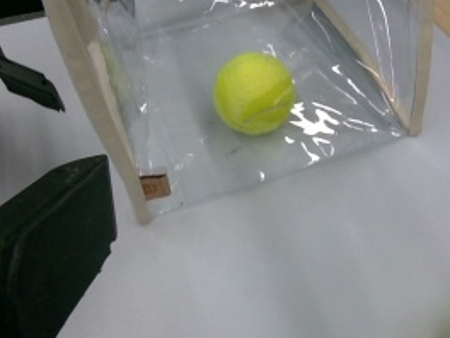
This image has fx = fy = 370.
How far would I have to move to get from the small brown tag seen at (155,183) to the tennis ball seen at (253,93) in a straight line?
About 96 millimetres apart.
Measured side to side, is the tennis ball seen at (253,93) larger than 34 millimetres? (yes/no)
yes
